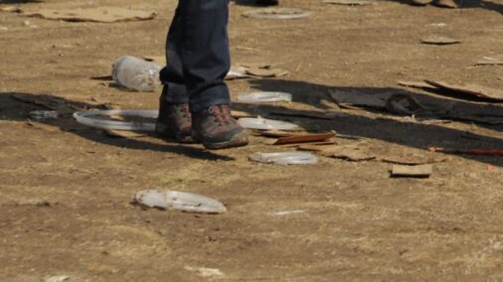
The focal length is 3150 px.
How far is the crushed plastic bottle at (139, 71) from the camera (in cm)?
1375.1
